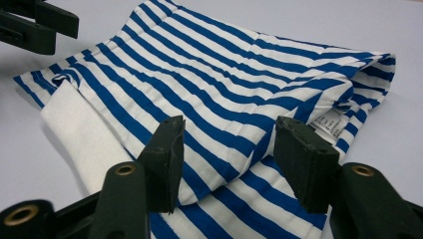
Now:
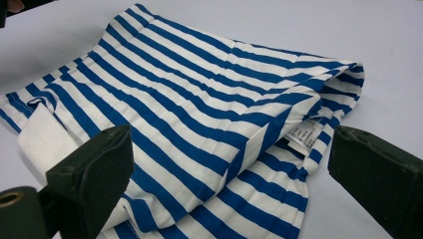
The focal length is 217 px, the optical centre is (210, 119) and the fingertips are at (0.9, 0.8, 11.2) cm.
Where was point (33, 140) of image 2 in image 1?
[57, 113]
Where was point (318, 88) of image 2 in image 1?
[351, 74]
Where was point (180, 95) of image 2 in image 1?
[203, 80]
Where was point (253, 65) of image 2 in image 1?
[278, 56]
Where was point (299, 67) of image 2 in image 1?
[327, 58]
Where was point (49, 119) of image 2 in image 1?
[73, 95]
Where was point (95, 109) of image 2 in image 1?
[118, 88]
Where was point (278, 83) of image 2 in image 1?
[304, 72]
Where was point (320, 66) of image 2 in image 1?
[350, 56]
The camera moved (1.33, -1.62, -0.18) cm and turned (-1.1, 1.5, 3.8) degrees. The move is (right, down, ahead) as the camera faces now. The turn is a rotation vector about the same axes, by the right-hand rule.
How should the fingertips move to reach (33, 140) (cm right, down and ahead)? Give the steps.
Match in image 1: (57, 113)
Lens distortion: small
With the camera's turn undone = (57, 113) rotated by (1.1, -1.5, -3.8) degrees = (48, 119)
Disparity in y = 119 − 140 = -21 px
Pixels from centre = 119 − 119 = 0 px
Depth = (focal length × move down − pixels from centre × move ahead) / disparity = (217 × (-1.62) − 0 × (-0.18)) / (-21) = (-351.54 − 0) / (-21) = -351.54 / (-21) = 16.7 cm
Right of the camera ≈ -13.8 cm
Down from the camera ≈ 1.7 cm
From the fingertips = (right, down, depth) − fingertips = (-13.8, 1.7, 16.7) − (0.9, 0.8, 11.2) = (-14.7, 0.9, 5.5) cm
Would closing now pinch that exact spot? no
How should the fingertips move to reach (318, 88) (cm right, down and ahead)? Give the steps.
Match in image 1: (351, 74)
Lens distortion: small
With the camera's turn undone = (351, 74) rotated by (1.1, -1.5, -3.8) degrees = (340, 61)
Disparity in y = 61 − 88 = -27 px
Pixels from centre = 61 − 119 = -58 px
Depth = (focal length × move down − pixels from centre × move ahead) / disparity = (217 × (-1.62) − (-58) × (-0.18)) / (-27) = (-351.54 − 10.44) / (-27) = -361.98 / (-27) = 13.4 cm
Right of the camera = (x − centre x) × depth / focal length = (318 − 210) × 13.4 / 217 = 6.7 cm
Down from the camera = (y − centre y) × depth / focal length = (88 − 119) × 13.4 / 217 = -1.9 cm
From the fingertips = (right, down, depth) − fingertips = (6.7, -1.9, 13.4) − (0.9, 0.8, 11.2) = (5.8, -2.7, 2.2) cm
Would closing now pinch that exact spot? no
